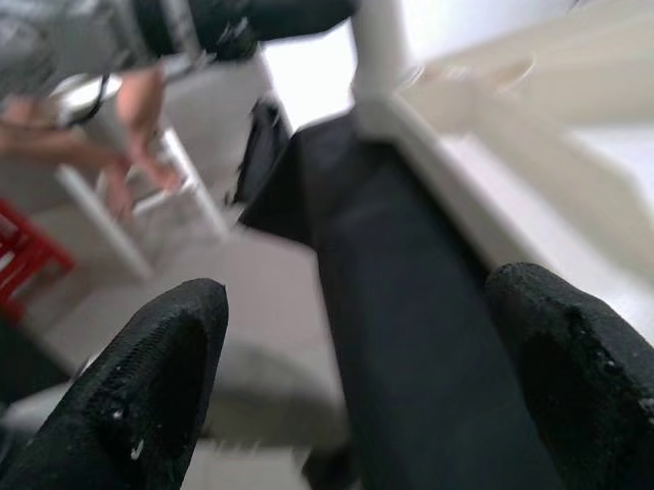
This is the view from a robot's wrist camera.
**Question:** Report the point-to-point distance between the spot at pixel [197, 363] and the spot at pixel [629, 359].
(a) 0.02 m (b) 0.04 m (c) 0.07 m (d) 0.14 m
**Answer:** c

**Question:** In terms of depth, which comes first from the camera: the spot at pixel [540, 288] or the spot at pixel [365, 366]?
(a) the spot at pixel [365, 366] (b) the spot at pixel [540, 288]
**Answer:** b

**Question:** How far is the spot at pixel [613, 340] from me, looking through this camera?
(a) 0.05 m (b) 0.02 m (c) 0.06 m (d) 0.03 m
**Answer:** c

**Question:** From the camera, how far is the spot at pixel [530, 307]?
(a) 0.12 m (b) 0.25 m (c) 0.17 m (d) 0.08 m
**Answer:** d

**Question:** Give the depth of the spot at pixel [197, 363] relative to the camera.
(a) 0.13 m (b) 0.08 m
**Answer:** b

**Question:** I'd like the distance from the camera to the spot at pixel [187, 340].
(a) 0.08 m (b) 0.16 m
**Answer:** a

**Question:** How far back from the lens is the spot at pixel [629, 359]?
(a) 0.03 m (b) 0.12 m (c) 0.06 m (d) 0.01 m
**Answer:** c

